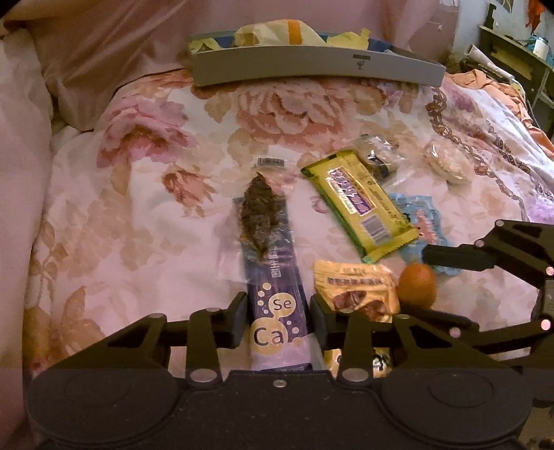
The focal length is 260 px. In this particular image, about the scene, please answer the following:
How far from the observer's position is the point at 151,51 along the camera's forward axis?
1.015 ft

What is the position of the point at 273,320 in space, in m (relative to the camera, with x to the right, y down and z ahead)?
(-0.003, 0.043, 0.134)

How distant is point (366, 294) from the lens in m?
0.17

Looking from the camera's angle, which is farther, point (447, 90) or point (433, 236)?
point (447, 90)

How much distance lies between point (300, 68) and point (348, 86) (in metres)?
0.07

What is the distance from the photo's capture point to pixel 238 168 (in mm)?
239

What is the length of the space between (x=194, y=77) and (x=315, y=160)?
0.15 metres

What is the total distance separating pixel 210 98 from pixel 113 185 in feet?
0.43

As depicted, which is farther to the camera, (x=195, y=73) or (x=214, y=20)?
(x=214, y=20)

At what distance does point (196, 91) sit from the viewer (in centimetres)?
22.3

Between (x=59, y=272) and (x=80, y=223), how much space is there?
0.05m

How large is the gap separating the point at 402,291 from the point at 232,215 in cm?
14.3

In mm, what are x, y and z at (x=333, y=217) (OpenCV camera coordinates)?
(46, -18, 216)

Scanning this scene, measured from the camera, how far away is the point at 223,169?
23.4 centimetres

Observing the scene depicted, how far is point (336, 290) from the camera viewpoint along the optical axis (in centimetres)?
17.3

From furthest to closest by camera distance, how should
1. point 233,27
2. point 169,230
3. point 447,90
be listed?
point 233,27 > point 447,90 > point 169,230

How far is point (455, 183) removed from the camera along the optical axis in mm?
257

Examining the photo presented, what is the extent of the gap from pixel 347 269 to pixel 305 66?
8.25 inches

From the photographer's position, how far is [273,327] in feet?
0.43

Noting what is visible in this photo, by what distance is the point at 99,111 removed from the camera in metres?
0.26

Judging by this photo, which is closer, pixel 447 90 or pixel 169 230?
pixel 169 230

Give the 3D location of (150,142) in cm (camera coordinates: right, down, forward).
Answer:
(-12.2, -9.2, 21.2)

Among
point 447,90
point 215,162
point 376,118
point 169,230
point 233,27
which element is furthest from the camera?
point 233,27
